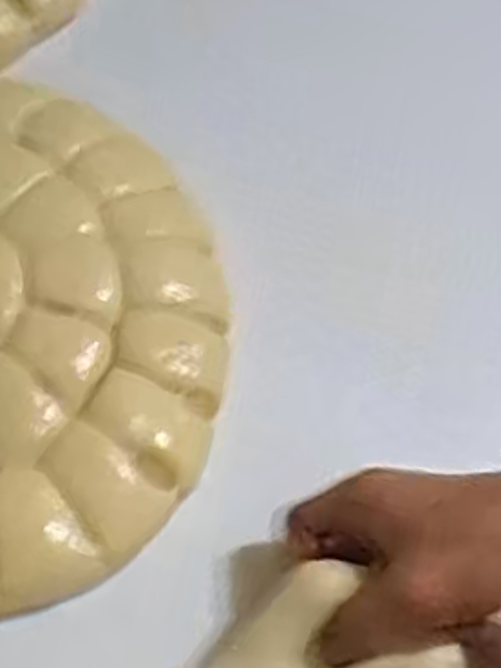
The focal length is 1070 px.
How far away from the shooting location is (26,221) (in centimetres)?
58.8

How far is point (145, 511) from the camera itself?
535 millimetres

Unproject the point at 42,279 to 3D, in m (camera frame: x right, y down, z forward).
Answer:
(-0.113, -0.030, 0.573)

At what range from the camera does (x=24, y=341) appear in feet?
1.831

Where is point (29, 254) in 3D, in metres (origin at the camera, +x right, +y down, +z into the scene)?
(-0.121, -0.044, 0.579)

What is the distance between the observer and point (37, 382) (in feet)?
1.808

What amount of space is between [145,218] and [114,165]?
0.045 metres

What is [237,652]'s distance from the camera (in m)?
0.500

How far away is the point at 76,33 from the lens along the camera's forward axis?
714 millimetres

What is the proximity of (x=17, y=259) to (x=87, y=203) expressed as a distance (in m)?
0.060

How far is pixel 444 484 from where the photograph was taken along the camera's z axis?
48.1cm

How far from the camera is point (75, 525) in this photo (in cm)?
52.7

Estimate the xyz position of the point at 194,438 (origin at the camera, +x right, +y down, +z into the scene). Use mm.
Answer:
(-30, 55, 562)

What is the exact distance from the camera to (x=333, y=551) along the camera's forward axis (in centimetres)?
51.2
